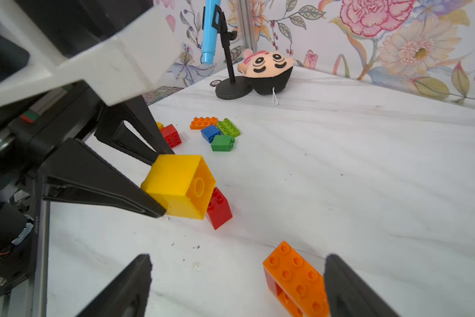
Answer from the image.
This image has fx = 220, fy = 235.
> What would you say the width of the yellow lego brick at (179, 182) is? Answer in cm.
Close to 4.5 cm.
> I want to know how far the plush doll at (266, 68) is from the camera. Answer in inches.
About 20.7 in from the camera.
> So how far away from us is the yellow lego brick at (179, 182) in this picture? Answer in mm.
That's 140 mm.
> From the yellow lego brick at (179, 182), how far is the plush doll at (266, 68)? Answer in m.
About 0.445 m, straight-line.
